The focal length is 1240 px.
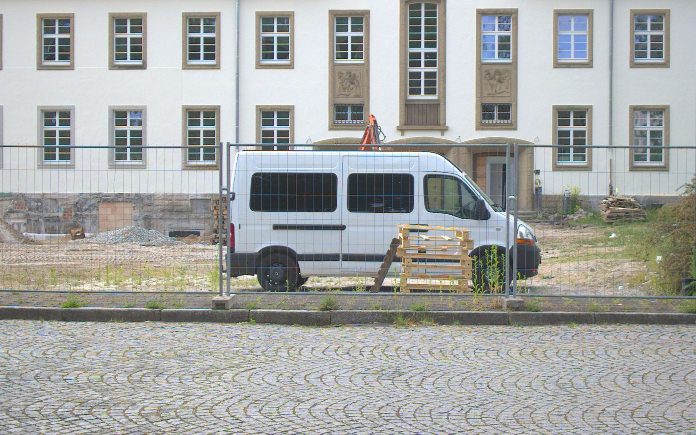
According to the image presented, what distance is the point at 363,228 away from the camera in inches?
816

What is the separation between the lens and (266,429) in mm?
7674

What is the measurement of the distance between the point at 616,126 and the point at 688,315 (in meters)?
34.6

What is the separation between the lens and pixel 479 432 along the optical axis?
7839mm

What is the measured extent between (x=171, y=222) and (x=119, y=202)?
2.29m

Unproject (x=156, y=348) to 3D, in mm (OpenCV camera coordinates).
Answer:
(-1801, 1281, 11847)

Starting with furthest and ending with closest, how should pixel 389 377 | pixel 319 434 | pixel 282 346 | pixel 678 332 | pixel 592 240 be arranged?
pixel 592 240, pixel 678 332, pixel 282 346, pixel 389 377, pixel 319 434

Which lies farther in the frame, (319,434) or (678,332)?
(678,332)

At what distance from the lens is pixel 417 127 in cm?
4891

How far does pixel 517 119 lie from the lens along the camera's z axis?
4881 centimetres

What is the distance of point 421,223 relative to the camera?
67.6 feet

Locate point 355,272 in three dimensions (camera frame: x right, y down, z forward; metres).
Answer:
(0.16, 0.99, 20.75)

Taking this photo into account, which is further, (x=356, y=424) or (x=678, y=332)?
(x=678, y=332)

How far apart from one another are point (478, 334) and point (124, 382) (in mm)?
5010

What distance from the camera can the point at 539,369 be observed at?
10634mm

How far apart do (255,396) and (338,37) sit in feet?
135

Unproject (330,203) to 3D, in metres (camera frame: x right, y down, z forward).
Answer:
(-0.25, -0.15, 20.84)

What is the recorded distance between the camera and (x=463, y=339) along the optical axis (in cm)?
1311

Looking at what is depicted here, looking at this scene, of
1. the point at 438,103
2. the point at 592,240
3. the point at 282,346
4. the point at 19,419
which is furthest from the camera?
the point at 438,103

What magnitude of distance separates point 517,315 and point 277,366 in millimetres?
5047

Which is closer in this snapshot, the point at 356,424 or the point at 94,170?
the point at 356,424

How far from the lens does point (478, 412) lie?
8495 millimetres

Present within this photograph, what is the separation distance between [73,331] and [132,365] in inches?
113
